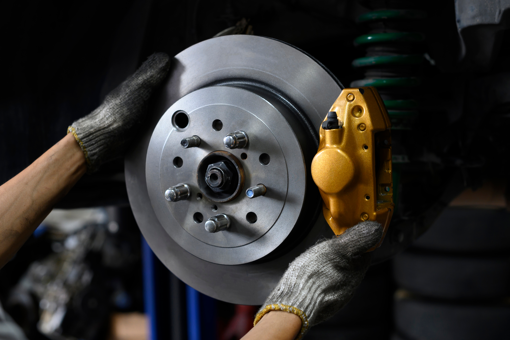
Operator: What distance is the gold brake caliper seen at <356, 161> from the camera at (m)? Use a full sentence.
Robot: The range from the camera to the gold brake caliper seen at <356, 161> is 0.685 m.
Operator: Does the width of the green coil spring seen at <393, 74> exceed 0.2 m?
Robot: No
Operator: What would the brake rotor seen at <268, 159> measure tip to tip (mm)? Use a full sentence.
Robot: Measured along its longest side, the brake rotor seen at <268, 159> is about 321 mm.
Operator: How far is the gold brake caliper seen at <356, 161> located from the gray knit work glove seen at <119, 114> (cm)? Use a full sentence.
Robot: The estimated distance from the gray knit work glove seen at <119, 114> to the gold brake caliper seen at <356, 161> is 32.9 cm.
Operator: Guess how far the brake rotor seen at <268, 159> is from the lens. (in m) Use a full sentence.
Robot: In camera coordinates, the brake rotor seen at <268, 159> has a depth of 0.722 m.
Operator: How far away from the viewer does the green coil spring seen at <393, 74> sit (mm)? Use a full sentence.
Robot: The z-distance from the camera to the green coil spring seen at <393, 74> is 797 mm.
